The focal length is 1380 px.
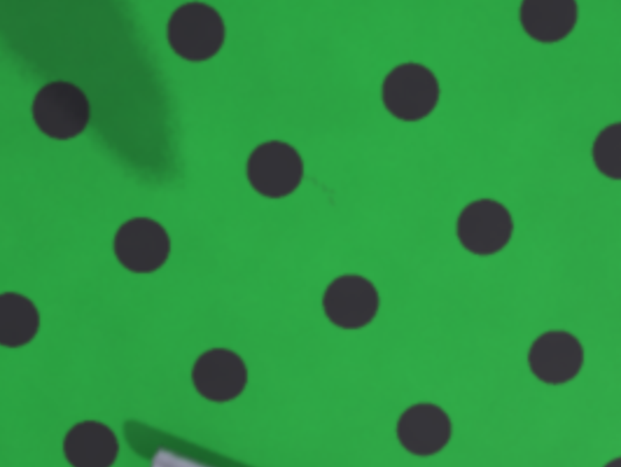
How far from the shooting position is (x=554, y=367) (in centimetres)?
21.3

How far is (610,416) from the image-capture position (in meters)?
0.214

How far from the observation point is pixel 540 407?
0.214 m

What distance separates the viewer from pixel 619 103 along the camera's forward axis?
207mm

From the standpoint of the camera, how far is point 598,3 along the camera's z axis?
0.206 metres

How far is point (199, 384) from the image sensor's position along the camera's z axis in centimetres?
21.3

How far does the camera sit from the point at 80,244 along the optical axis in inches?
8.29
